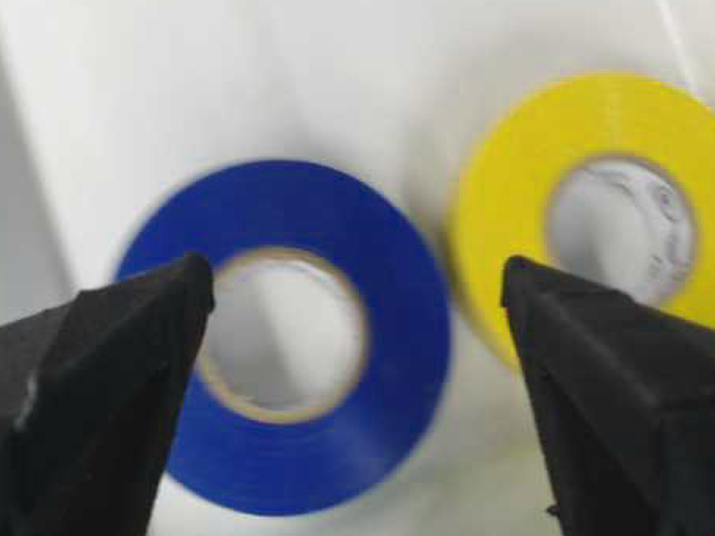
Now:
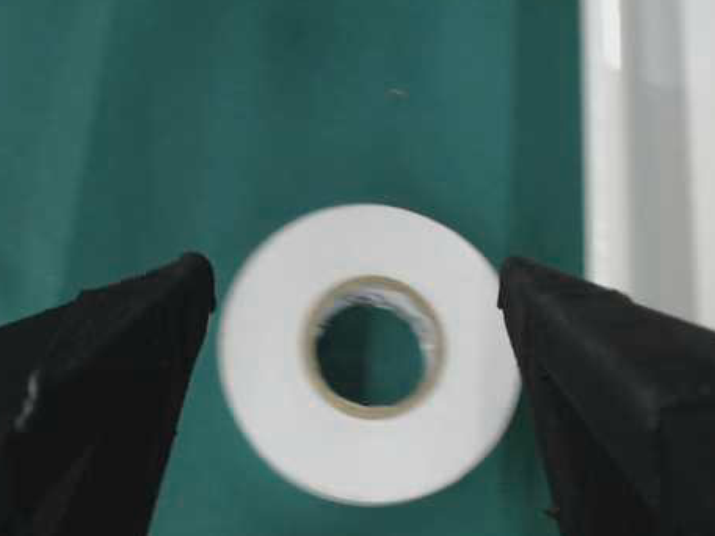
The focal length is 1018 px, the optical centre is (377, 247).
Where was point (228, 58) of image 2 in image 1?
out of view
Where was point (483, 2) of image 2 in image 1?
out of view
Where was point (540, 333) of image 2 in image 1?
on the gripper
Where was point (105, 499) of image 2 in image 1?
on the gripper
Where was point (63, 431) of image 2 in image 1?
on the gripper
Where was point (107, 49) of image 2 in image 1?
out of view
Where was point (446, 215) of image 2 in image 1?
out of view
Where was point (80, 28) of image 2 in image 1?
out of view
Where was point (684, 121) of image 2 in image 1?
out of view
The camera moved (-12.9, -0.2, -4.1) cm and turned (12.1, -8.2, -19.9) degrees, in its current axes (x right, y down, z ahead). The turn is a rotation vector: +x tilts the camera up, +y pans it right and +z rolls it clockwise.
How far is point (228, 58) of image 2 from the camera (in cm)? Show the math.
In image 1: out of view, so can't triangulate
Depth ≈ 29.9 cm
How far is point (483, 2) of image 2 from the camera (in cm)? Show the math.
In image 1: out of view, so can't triangulate
Depth ≈ 31.1 cm
